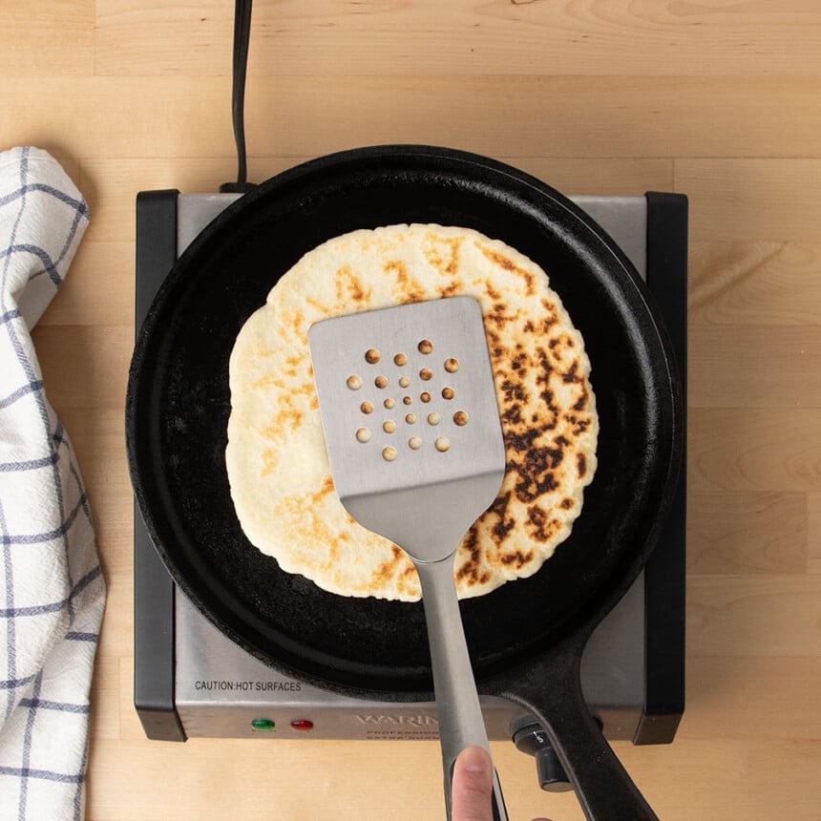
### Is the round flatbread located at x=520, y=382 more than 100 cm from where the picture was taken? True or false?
False

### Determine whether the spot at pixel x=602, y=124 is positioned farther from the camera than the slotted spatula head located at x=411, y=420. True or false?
True

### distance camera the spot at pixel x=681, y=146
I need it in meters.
0.701 m

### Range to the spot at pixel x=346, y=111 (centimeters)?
70.1 cm

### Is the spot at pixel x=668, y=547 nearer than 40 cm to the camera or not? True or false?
False

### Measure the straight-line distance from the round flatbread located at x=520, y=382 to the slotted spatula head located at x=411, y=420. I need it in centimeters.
6.0 cm

